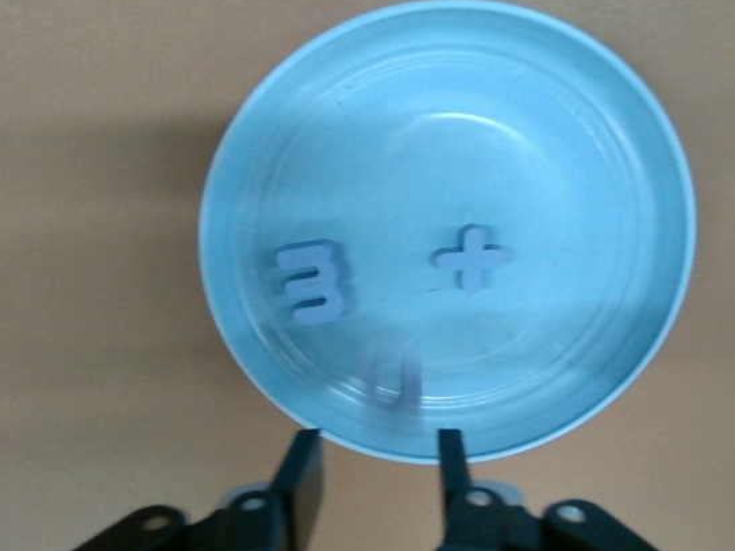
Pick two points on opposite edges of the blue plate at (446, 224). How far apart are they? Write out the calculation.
Real size ≈ 19.2 cm
Edge pixels: (200, 230), (695, 230)
Apparent size = 695 - 200 = 495 px
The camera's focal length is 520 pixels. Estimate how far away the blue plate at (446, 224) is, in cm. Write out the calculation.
Distance from the camera = focal length × real size / apparent size = 520 × 19.2 / 495 = 20.2 cm
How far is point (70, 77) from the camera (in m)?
0.203
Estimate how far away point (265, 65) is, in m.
0.203
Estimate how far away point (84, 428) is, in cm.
26.4
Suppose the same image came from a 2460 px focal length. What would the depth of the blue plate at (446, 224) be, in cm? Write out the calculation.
Distance from the camera = focal length × real size / apparent size = 2460 × 19.2 / 495 = 95.4 cm
